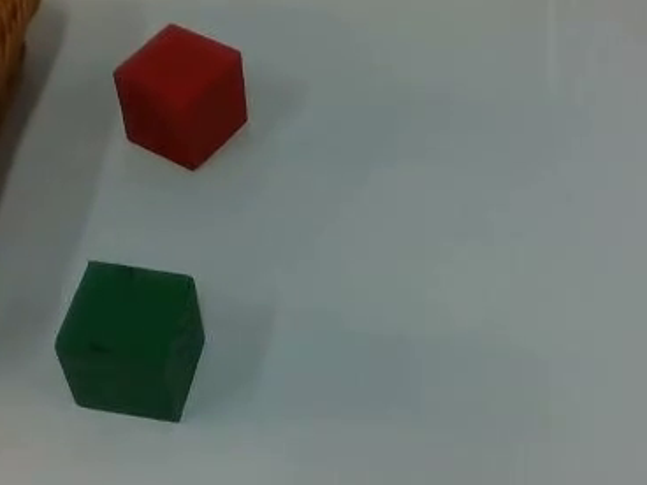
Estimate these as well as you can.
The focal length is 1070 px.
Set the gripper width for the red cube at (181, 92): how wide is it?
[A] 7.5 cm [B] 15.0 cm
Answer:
[A] 7.5 cm
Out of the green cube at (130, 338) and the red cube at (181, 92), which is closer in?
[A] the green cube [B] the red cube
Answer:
[A] the green cube
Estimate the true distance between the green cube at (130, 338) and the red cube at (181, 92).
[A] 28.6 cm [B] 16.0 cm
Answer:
[B] 16.0 cm
